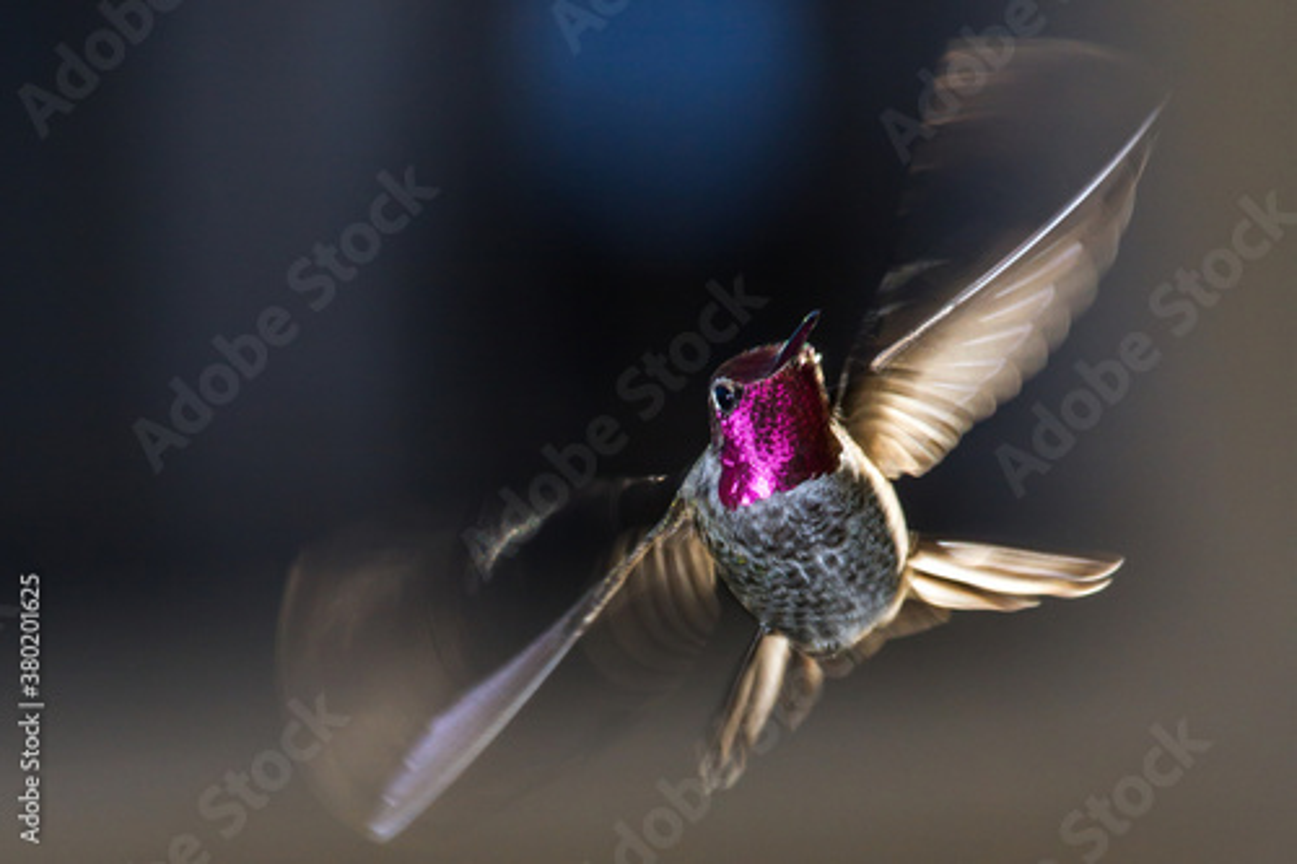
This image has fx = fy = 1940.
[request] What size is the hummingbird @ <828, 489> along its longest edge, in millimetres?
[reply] Probably 113 mm.
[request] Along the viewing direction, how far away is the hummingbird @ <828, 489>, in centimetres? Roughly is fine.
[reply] Approximately 21 cm.
